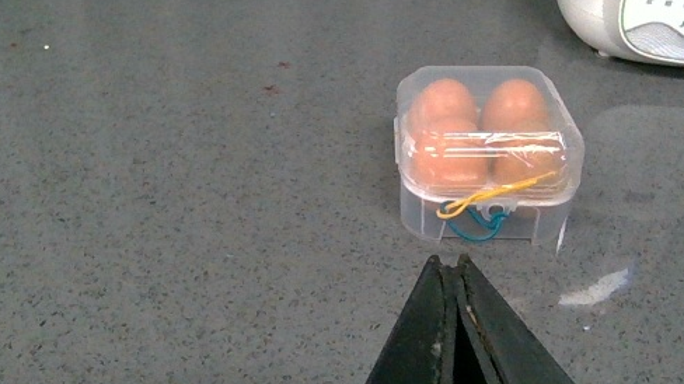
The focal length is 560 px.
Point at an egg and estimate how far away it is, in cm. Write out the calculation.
Position in the image: (513, 104)
Opposite edges: (482, 110), (544, 98)
Size in pixels = √((544 - 482)² + (110 - 98)²) = 63 px
Real size ≈ 3.9 cm
Distance = focal length · real size / size in pixels = 560 · 3.9 / 63 = 34.7 cm
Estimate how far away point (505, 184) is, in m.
0.295
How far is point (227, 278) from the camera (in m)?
0.285
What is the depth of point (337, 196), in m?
0.345
